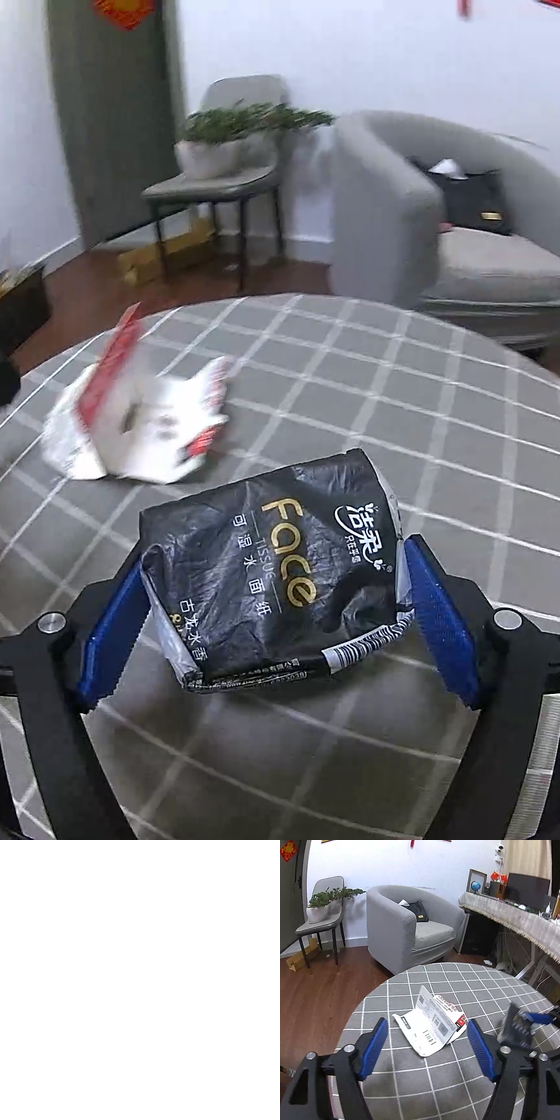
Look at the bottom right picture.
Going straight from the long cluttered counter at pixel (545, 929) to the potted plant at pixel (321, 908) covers 158.9 centimetres.
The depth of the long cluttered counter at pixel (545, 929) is 56.8 centimetres.
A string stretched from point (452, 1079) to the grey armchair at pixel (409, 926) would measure 71.3 centimetres.
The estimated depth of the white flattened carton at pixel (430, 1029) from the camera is 18.4 centimetres.
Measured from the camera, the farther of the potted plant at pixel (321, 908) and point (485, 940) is point (485, 940).
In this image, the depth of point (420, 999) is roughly 19.7 centimetres.
